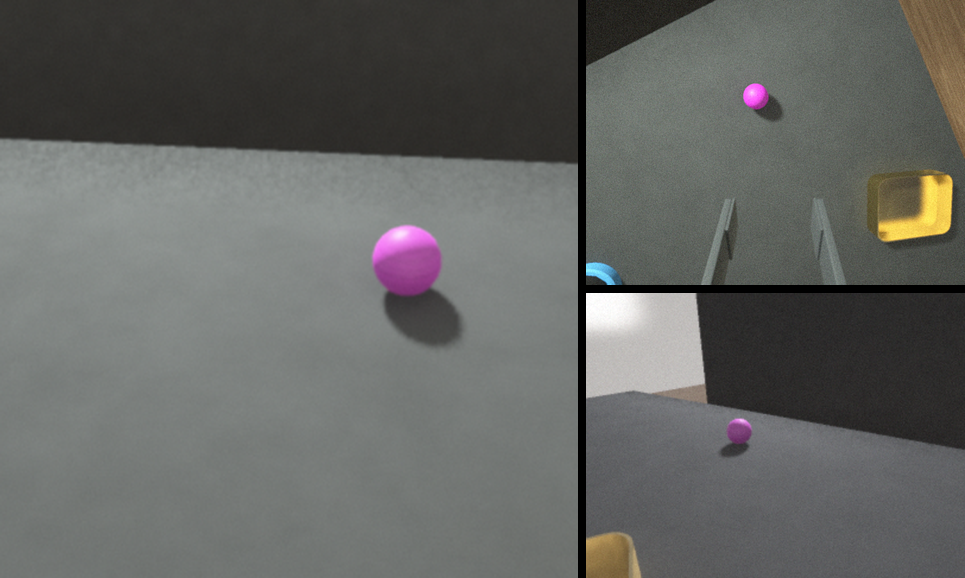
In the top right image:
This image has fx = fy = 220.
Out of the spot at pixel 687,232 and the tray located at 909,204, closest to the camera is the spot at pixel 687,232.
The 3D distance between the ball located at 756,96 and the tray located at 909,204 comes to 39.9 cm.
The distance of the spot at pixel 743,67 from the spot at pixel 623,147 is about 24.8 cm.
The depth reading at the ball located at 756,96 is 36.8 cm.
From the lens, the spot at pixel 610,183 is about 38.4 cm away.
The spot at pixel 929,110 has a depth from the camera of 47.1 cm.
